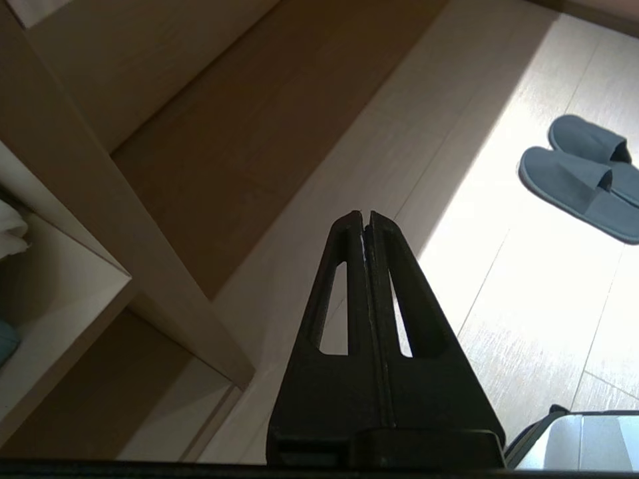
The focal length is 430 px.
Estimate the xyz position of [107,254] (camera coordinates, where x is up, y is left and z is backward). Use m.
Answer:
(-0.010, 0.142, -0.291)

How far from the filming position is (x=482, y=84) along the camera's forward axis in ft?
3.307

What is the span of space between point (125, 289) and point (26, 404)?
0.093m

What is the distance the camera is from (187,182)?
2.917ft

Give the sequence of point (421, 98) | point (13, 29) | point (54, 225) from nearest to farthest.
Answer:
point (13, 29)
point (54, 225)
point (421, 98)

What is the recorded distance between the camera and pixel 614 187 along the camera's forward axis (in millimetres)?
836

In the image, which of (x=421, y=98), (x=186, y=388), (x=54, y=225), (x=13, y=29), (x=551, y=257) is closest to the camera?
(x=13, y=29)

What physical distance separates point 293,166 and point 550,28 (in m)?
0.783

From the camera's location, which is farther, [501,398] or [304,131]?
[304,131]

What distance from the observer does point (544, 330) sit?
2.372 feet

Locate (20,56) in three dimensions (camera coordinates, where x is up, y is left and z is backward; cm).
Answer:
(7.6, 12.4, -18.1)

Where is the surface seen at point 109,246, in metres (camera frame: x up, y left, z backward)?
(-0.004, 0.135, -0.278)

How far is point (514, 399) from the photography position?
669mm

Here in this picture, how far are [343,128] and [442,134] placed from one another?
216mm

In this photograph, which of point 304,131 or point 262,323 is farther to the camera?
point 304,131

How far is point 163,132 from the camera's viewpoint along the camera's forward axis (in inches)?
37.60

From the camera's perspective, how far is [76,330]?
29.3 centimetres

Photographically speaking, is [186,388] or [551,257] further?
[551,257]

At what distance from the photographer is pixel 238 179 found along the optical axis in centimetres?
89.0

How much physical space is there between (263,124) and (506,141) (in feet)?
1.745

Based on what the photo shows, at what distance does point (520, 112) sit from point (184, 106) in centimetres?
76.2

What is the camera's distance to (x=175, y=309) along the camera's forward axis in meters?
0.388

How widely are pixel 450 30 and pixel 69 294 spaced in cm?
110.8
